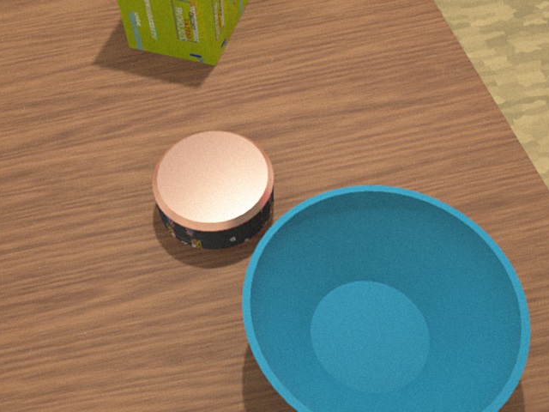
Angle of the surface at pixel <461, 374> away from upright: 39 degrees
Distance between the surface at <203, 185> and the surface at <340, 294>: 5 inches
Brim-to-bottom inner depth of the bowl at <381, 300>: 2 inches
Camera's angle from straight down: 32 degrees
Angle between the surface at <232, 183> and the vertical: 90 degrees
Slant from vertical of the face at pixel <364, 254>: 42 degrees
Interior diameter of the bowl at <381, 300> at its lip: 6 inches
